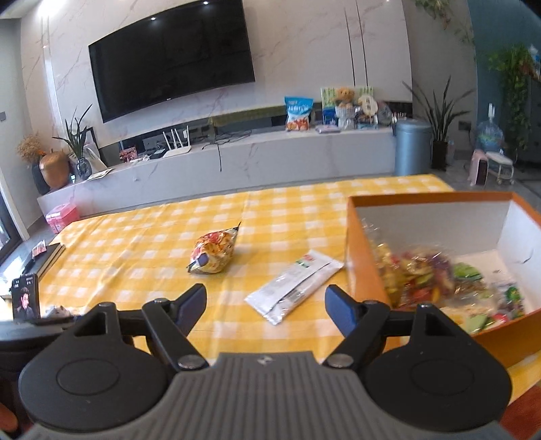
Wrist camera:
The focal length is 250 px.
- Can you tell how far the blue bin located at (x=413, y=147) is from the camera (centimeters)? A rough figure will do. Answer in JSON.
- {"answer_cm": 128}
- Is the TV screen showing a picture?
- No, the screen is dark.
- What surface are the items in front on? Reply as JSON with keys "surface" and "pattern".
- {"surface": "table with a cloth", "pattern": "yellow and white checks"}
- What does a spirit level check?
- It checks whether a surface is perfectly horizontal or vertical.
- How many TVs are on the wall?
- Just one
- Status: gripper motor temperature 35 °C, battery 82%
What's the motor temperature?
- 35 °C
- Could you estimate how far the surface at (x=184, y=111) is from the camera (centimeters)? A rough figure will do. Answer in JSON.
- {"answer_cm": 163}
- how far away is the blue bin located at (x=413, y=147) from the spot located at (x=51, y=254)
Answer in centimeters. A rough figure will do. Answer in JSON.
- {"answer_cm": 172}
